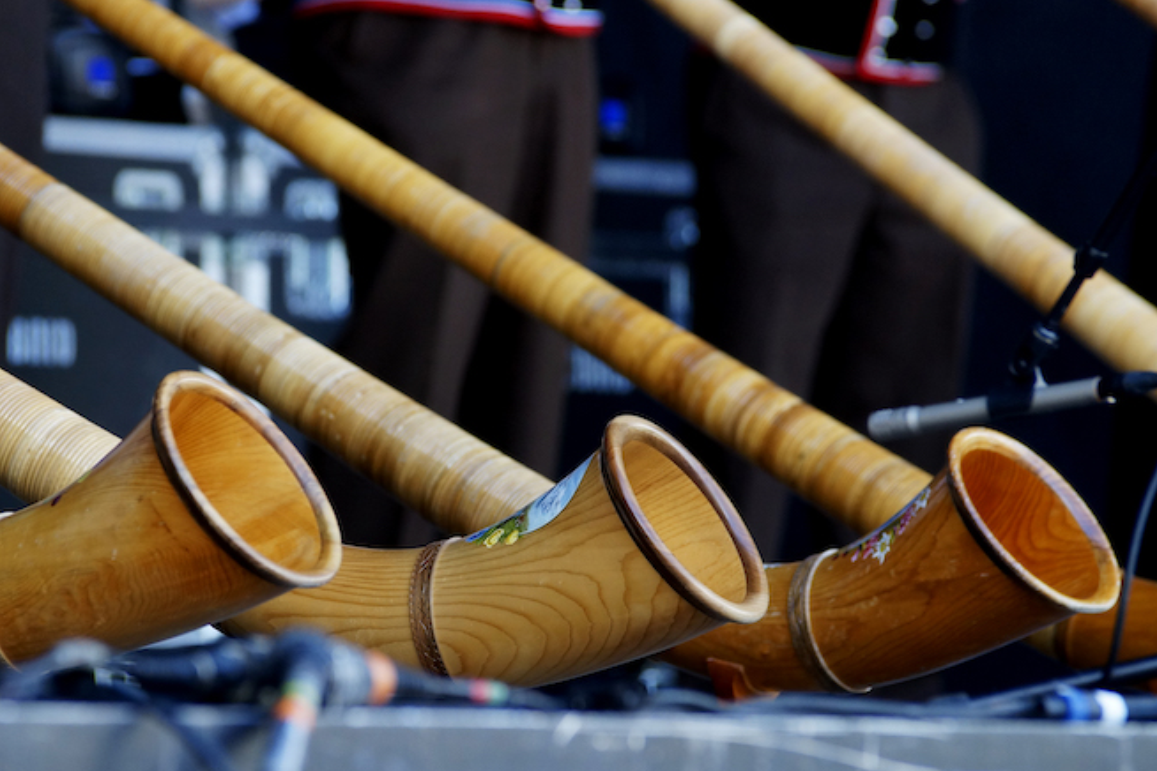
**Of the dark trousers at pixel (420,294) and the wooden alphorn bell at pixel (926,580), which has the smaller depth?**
The wooden alphorn bell.

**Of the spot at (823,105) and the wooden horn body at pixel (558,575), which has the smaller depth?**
The wooden horn body at pixel (558,575).

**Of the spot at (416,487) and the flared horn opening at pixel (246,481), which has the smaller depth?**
The flared horn opening at pixel (246,481).

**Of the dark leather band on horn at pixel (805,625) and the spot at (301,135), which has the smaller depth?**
The dark leather band on horn at pixel (805,625).

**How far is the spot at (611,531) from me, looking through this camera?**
Approximately 152.0 cm.

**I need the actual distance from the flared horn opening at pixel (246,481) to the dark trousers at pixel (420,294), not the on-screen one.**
Approximately 113.1 cm.

